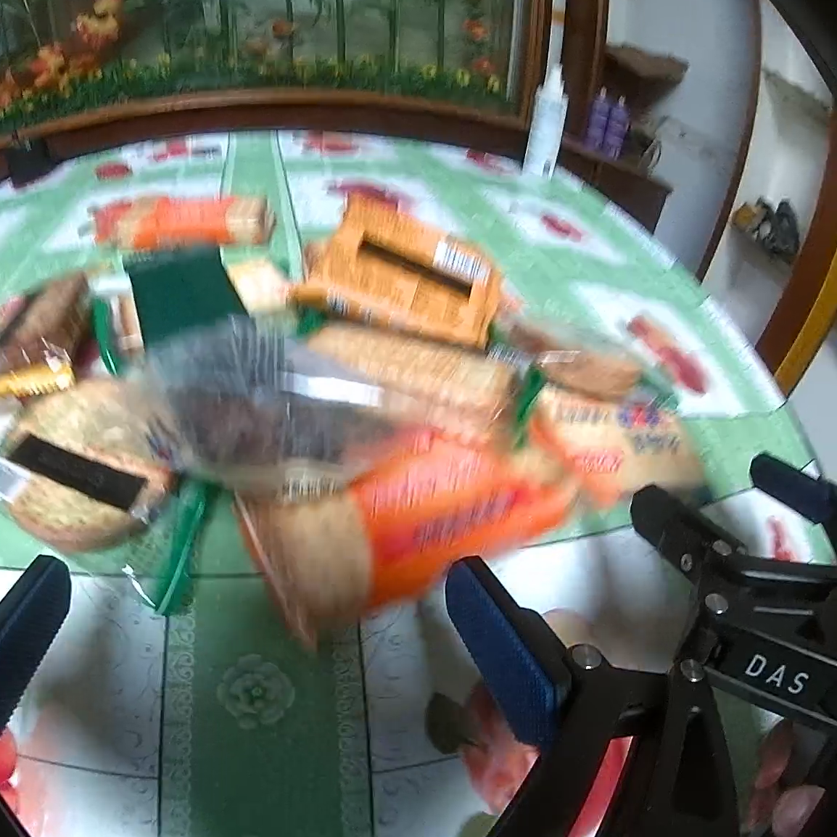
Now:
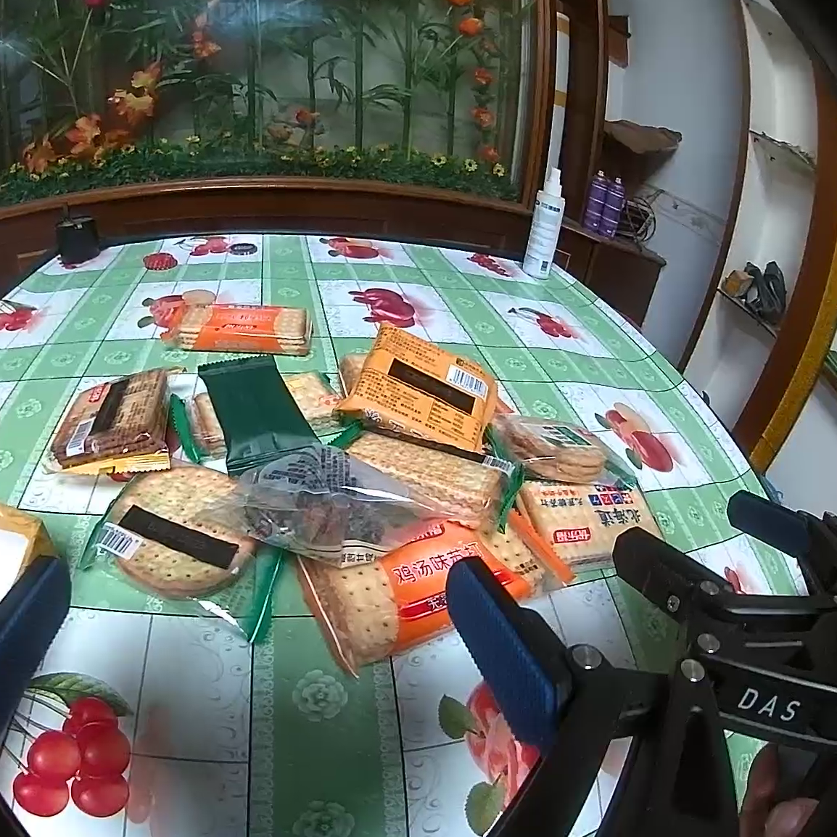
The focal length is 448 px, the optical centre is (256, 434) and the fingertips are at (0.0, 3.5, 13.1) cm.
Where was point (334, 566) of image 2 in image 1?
[278, 500]
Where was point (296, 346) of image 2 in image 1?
[250, 233]
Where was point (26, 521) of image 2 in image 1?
out of view
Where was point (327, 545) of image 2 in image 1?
[254, 465]
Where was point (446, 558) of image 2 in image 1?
[438, 482]
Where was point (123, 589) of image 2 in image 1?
[19, 540]
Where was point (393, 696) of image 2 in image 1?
[361, 695]
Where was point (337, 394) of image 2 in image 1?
[296, 282]
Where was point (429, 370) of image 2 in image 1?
[410, 247]
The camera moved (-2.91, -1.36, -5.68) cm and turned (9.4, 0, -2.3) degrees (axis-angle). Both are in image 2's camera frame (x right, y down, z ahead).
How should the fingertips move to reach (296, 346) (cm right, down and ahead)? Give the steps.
Same point in image 1: (250, 233)
Lens distortion: small
With the camera's turn undone = (250, 233) rotated by (-9.4, 0, 2.3) degrees = (257, 316)
Parallax in x = 257 - 296 = -39 px
Pixels from centre = 257 - 256 = 1 px
Depth = (focal length * move right - pixels from centre * move ahead) / parallax = (448 * (-2.91) - 1 * (-5.68)) / (-39) = (-1303.68 - (-5.68)) / (-39) = -1298 / (-39) = 33.3 cm
Right of the camera = (x - centre x) * depth / focal length = (296 - 256) * 33.3 / 448 = 3.0 cm
Down from the camera = (y - centre y) * depth / focal length = (346 - 434) * 33.3 / 448 = -6.5 cm
From the fingertips = (right, down, depth) - fingertips = (3.0, -6.5, 33.3) - (0.0, 3.5, 13.1) = (3.0, -10.0, 20.2) cm
Between the fingers? no
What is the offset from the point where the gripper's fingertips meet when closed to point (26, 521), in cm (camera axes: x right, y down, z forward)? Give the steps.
Same point in image 1: out of view, so can't triangulate
Depth by eye ~ 17.5 cm
Right of the camera ~ -10.1 cm
Down from the camera ~ 3.8 cm
From the fingertips = (right, down, depth) - fingertips = (-10.1, 3.8, 17.5) - (0.0, 3.5, 13.1) = (-10.1, 0.3, 4.4) cm
Between the fingers? no
